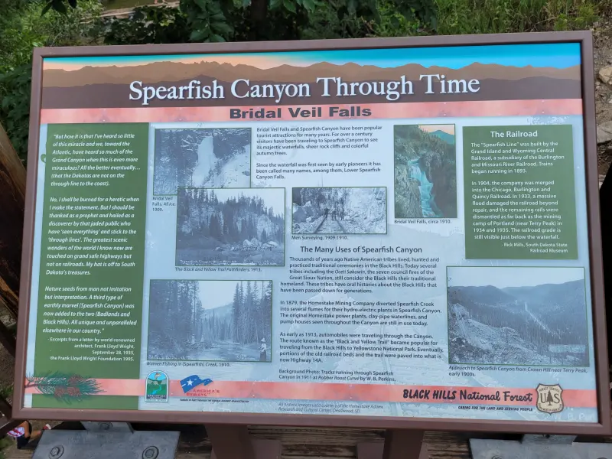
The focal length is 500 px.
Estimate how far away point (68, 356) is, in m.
0.88
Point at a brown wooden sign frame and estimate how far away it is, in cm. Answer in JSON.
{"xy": [330, 421], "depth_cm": 83.5}
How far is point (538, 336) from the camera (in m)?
0.83
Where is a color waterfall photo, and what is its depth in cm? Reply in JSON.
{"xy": [424, 171], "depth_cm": 85.8}
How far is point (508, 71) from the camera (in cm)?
85.5
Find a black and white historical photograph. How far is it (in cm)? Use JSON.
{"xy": [517, 317], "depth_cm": 83.0}
